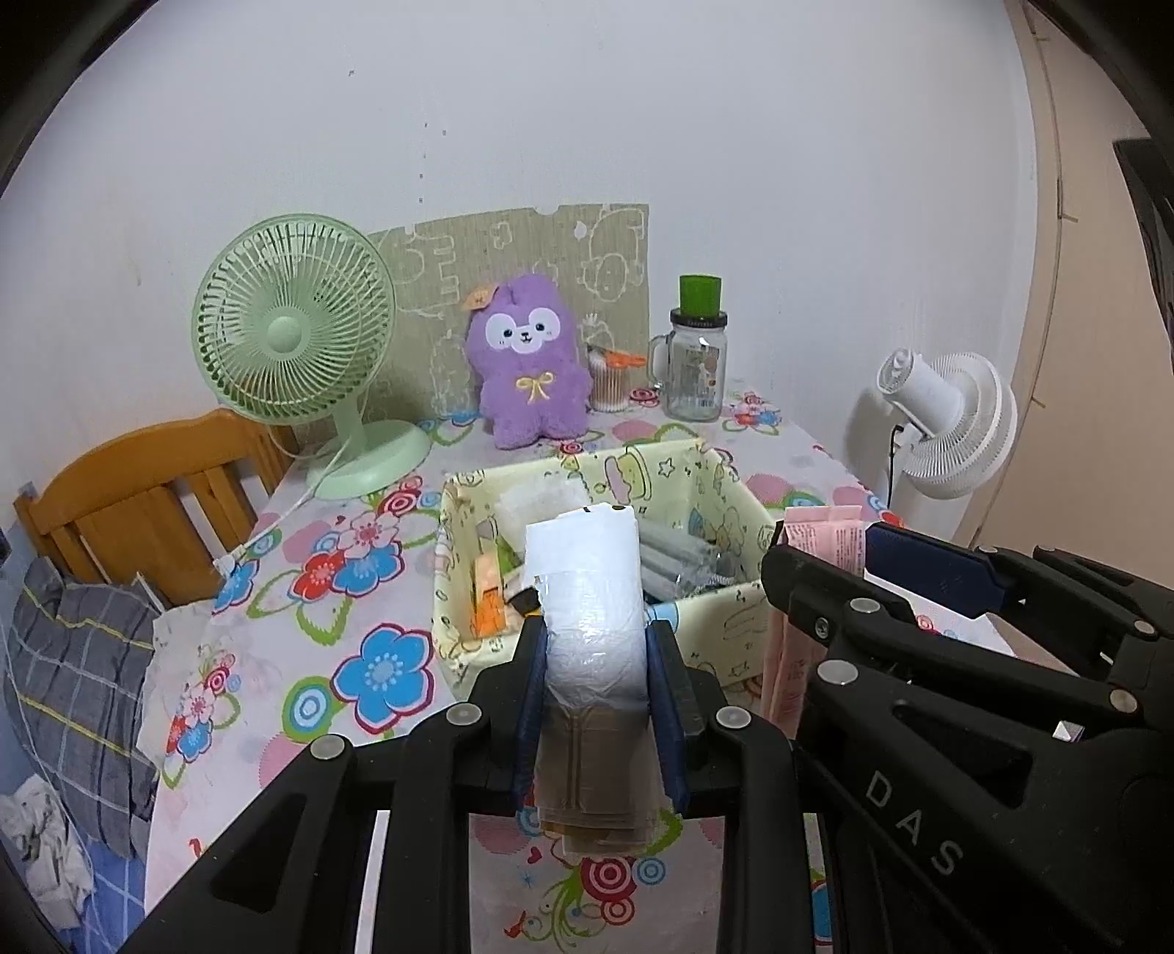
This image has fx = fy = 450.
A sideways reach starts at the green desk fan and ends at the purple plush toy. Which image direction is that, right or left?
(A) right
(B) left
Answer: A
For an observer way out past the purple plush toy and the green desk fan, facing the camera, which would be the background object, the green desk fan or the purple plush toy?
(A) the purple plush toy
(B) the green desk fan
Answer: B
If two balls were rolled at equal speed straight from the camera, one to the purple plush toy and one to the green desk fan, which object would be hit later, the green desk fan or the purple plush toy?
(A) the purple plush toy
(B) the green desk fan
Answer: A
